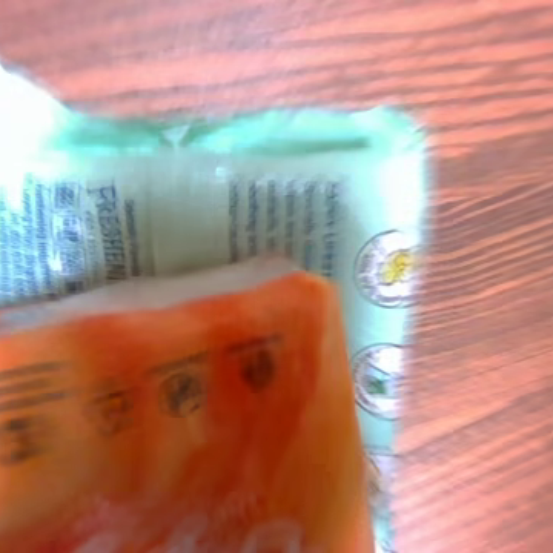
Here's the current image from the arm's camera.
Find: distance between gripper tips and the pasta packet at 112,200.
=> about 12.1 centimeters
